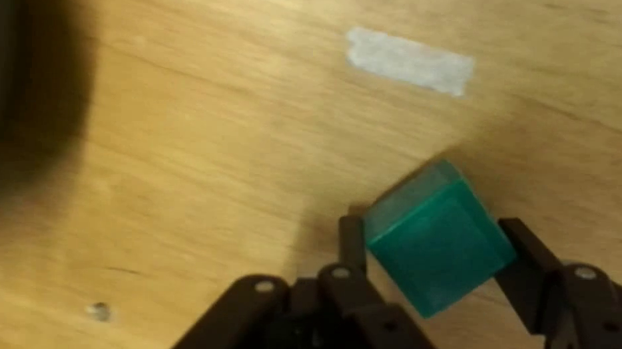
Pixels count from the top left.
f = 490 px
How much is the width of the green block?
a. 0.6 inches
b. 6.1 inches
c. 2.9 inches
d. 1.4 inches
Answer: d.
Work out how long the small white tape strip seen at x=405, y=60 is.
a. 1.0 inches
b. 1.6 inches
Answer: b.
the small white tape strip seen at x=405, y=60 how wide
Answer: 0.5 inches
I need the actual distance from the small white tape strip seen at x=405, y=60 to the green block seen at x=441, y=248, not the on-screen one.
a. 1.4 inches
b. 2.5 inches
Answer: b.
